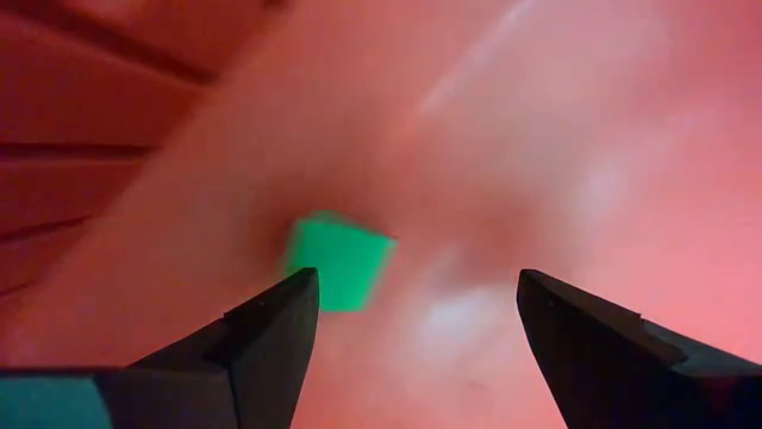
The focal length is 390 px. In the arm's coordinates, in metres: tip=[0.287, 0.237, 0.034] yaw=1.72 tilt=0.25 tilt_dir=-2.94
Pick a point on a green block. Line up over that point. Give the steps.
Green block: at (337, 248)
Going straight down, the gripper lands at: (412, 259)
Error right in the image ≈ -0.026 m
Error up in the image ≈ 0.006 m
Image right, in the arm's axes = (cos(yaw), sin(yaw)) = (cos(1.72), sin(1.72)) = (-0.149, 0.989)
Image up, in the arm's axes = (-sin(yaw), cos(yaw)) = (-0.989, -0.149)
Move = error right × image right + error up × image up = -0.026 × (-0.149, 0.989) + 0.006 × (-0.989, -0.149) = (-0.002, -0.027) m
New position = tip + move = (0.287, 0.237) + (-0.002, -0.027) = (0.285, 0.210) m
Distance to move = √((-0.002)² + (-0.027)²) = 0.027 m
Lined up before moving (within 0.02 m)? 0.027 ≥ 0.02, so no
